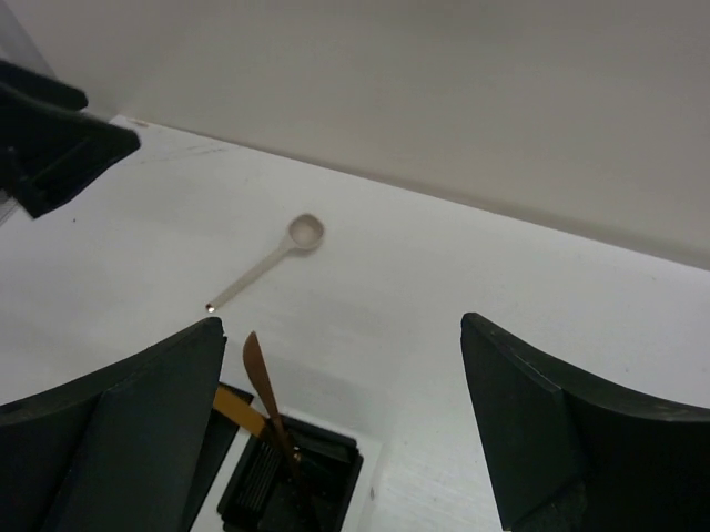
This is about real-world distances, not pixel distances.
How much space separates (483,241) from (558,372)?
500 millimetres

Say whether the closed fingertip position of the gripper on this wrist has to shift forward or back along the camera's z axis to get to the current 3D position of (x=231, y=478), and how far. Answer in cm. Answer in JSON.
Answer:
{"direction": "forward", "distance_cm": 15.9}

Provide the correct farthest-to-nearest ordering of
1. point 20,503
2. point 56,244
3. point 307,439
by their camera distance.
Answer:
point 56,244 > point 307,439 > point 20,503

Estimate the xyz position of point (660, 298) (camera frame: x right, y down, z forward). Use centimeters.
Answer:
(36.3, 3.5, 51.8)

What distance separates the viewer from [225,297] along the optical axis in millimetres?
538

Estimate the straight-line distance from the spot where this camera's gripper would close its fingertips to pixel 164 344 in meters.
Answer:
0.057

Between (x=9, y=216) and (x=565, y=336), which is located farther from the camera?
(x=9, y=216)

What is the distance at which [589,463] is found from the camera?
67 mm

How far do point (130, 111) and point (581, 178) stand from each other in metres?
0.685

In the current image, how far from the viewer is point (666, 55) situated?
0.380 m

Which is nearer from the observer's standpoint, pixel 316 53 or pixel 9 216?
pixel 316 53

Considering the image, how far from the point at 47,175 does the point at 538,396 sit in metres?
0.286

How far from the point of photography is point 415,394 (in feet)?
1.528

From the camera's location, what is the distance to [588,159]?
1.601 ft

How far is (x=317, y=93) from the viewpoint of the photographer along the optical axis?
1.800 ft

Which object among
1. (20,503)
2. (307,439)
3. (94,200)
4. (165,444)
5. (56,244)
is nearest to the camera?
(20,503)

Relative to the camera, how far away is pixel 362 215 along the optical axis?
601 millimetres

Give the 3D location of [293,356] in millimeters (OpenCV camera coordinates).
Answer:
(-72, 98, 494)

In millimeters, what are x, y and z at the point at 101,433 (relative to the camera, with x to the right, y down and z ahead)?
(-46, 30, 78)

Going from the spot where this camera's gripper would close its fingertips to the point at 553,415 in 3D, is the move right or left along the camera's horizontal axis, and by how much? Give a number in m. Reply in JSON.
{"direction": "right", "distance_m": 0.041}

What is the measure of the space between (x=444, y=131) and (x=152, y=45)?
0.404 meters

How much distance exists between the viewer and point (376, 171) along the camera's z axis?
62.5cm

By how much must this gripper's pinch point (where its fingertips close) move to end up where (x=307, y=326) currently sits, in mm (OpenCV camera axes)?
(-52, 48, 364)

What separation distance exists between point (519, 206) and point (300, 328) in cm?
33.0

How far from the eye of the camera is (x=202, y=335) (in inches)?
5.01

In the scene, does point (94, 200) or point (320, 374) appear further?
point (94, 200)

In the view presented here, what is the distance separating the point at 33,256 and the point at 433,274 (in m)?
0.530
